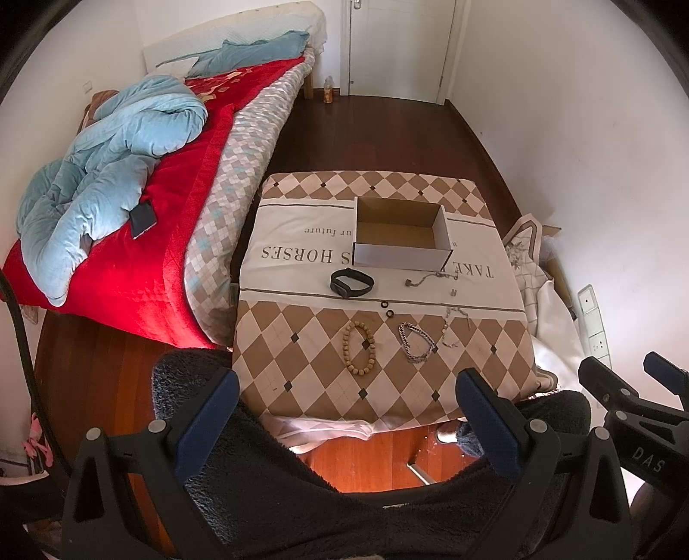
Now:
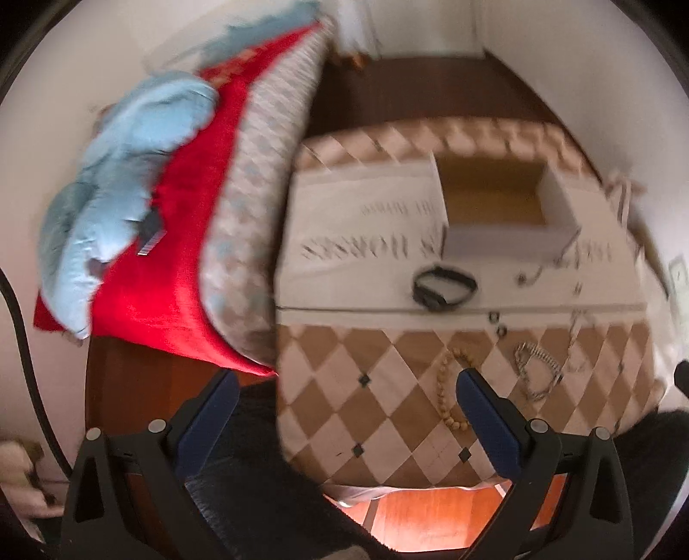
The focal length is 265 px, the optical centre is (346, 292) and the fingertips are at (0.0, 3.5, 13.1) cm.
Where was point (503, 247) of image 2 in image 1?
[395, 260]
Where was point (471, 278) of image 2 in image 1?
[370, 277]
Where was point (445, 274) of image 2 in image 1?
[353, 274]
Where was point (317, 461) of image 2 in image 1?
[259, 394]
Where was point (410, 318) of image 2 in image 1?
[328, 301]
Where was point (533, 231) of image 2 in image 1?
[415, 250]
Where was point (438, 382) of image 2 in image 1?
[343, 341]
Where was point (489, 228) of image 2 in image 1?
[382, 246]
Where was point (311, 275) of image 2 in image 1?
[265, 269]
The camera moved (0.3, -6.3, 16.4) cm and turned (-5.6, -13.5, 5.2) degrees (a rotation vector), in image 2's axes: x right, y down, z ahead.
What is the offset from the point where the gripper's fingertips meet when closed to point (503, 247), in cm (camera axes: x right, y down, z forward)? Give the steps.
Same point in image 1: (395, 260)
Lens distortion: too large to triangulate
Depth: about 27.4 cm
Right of the camera: about 18.7 cm
Down from the camera: about -5.3 cm
Offset = (right, down, depth) - fingertips = (18.7, -5.3, 27.4) - (0.0, 3.5, 13.1) = (18.7, -8.8, 14.3) cm
Between the fingers? no
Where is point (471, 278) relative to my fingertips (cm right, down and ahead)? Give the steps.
Same point in image 1: (370, 277)
Lens distortion: too large to triangulate
Depth: about 28.4 cm
Right of the camera: about 14.5 cm
Down from the camera: about -1.6 cm
Offset = (right, down, depth) - fingertips = (14.5, -1.6, 28.4) - (0.0, 3.5, 13.1) = (14.5, -5.1, 15.3) cm
Between the fingers? no
